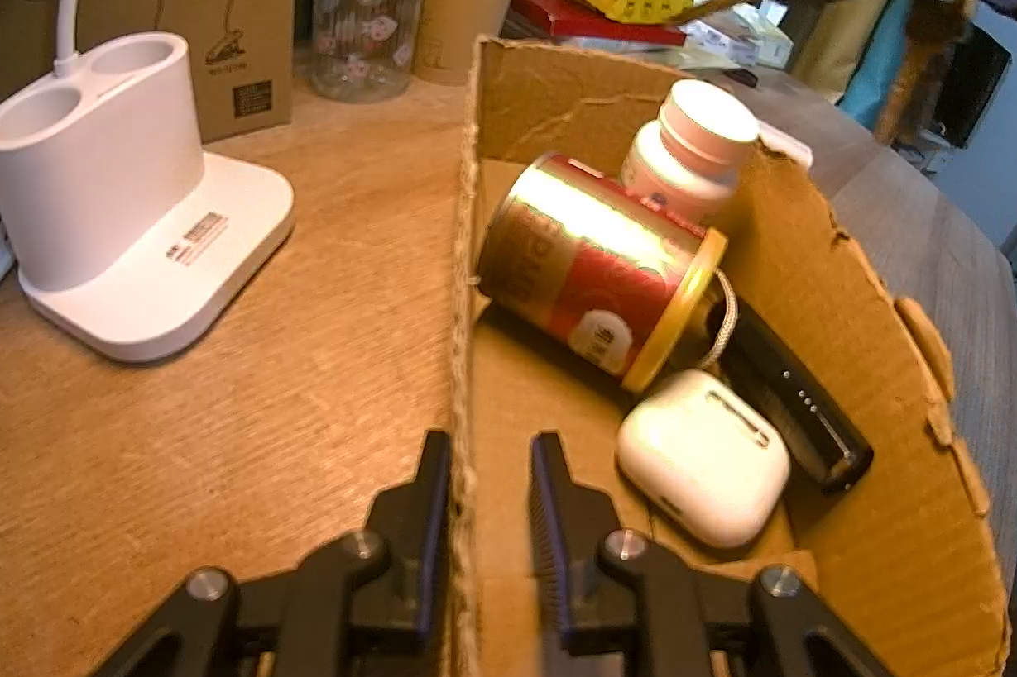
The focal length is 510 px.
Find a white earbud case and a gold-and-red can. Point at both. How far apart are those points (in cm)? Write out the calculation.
White earbud case: at (700, 454), depth ≈ 12.7 cm
Gold-and-red can: at (597, 268), depth ≈ 13.3 cm
Gap in the image plane ≈ 5.8 cm
Depth gap = 13.3 - 12.7 = 0.6 cm
Distance = sqrt(gap in the image plane^2 + depth gap^2) = sqrt(5.8^2 + 0.6^2) = 5.8 cm
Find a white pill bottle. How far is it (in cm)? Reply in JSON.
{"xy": [697, 143], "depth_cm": 14.6}
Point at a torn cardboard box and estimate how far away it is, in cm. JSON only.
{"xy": [880, 384], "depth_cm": 11.5}
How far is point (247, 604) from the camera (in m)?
0.067
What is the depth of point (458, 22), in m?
0.275
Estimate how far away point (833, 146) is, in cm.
41.0
